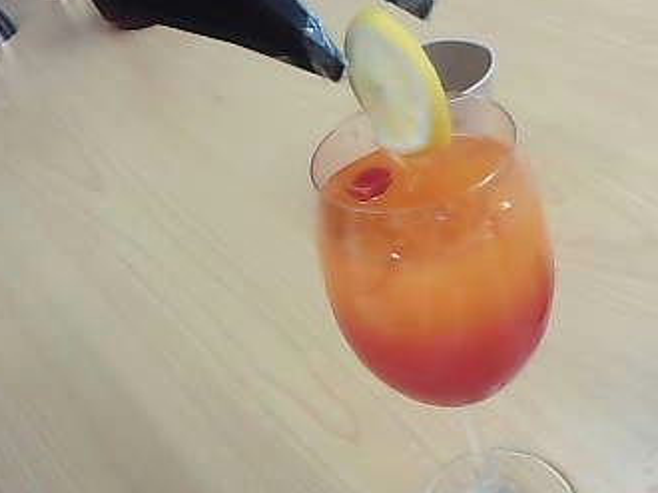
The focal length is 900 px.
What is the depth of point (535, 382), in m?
0.459
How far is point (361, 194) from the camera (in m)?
0.286
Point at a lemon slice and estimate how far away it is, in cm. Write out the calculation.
Location: (395, 82)
Edge pixels: (362, 10), (425, 148)
Apparent size = sqrt((425 - 362)^2 + (148 - 10)^2) = 152 px
True size ≈ 4.8 cm
Depth = focal length * true size / apparent size = 900 * 4.8 / 152 = 28.4 cm
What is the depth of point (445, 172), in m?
0.285
